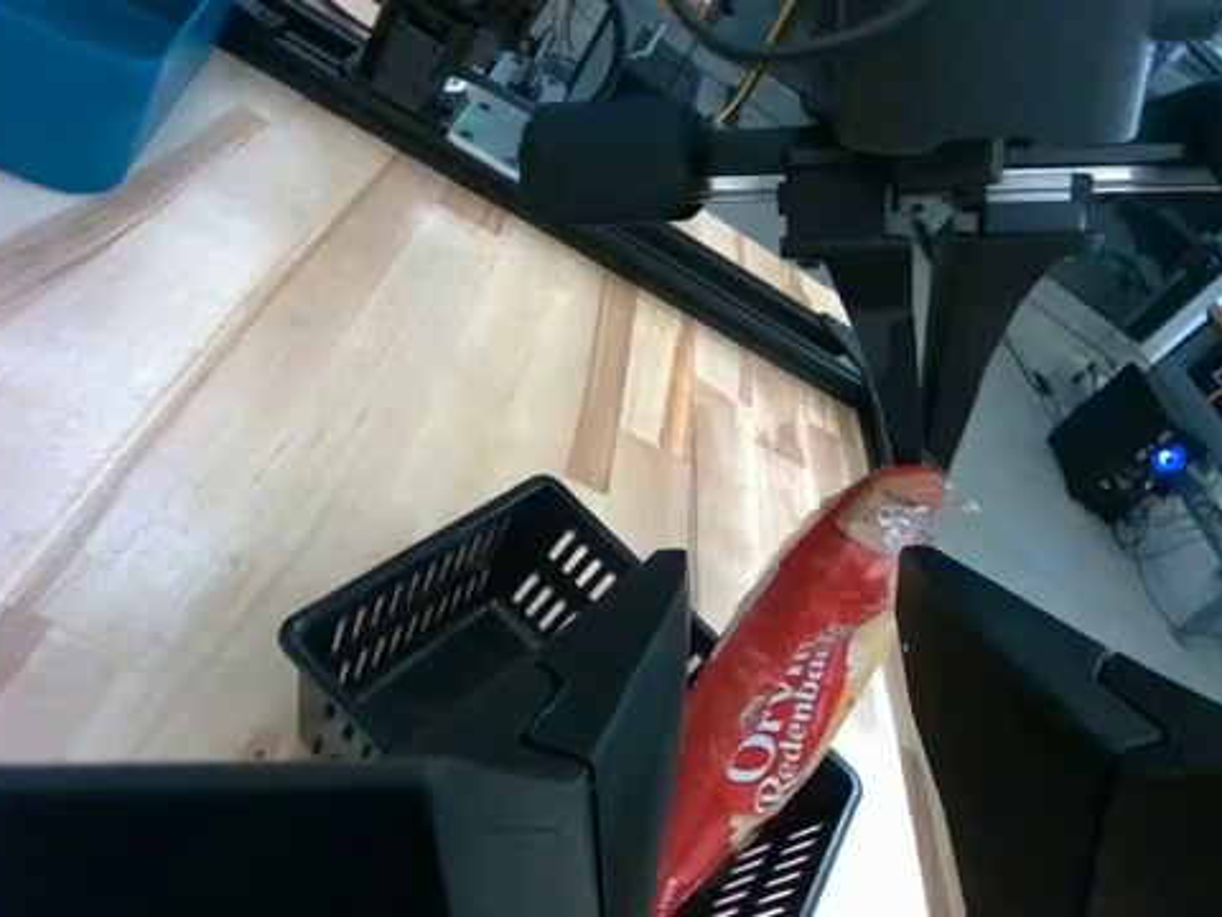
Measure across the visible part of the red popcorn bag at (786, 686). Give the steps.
Real size ≈ 3.3 cm
Endpoints: (720, 645), (841, 721)
Size in the image = √((841 − 720)² + (721 − 645)²) = 143 px
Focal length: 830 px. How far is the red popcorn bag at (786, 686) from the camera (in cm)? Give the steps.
Distance = focal length × real size / size in the image = 830 × 3.3 / 143 = 19.2 cm
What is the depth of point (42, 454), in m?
0.249
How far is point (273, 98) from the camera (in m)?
0.451
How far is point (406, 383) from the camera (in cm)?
36.1
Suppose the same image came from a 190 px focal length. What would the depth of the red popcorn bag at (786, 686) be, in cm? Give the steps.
Distance = focal length × real size / size in the image = 190 × 3.3 / 143 = 4.4 cm
